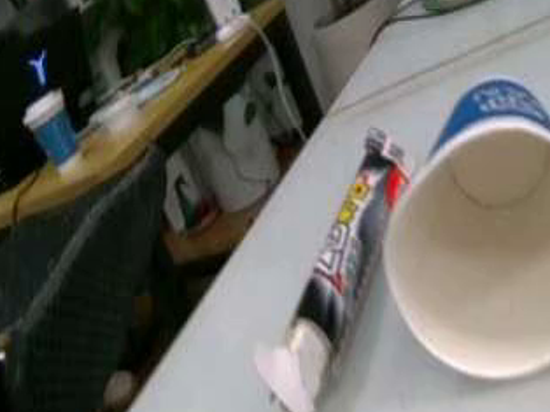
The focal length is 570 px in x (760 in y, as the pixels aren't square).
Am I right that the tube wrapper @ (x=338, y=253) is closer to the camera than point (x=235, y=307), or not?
yes

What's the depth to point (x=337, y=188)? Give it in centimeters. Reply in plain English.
The estimated depth of point (x=337, y=188) from the camera is 45.4 centimeters.

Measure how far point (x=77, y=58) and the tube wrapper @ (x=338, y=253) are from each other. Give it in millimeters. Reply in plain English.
As the crow flies, point (x=77, y=58) to the tube wrapper @ (x=338, y=253) is 1540 millimeters.

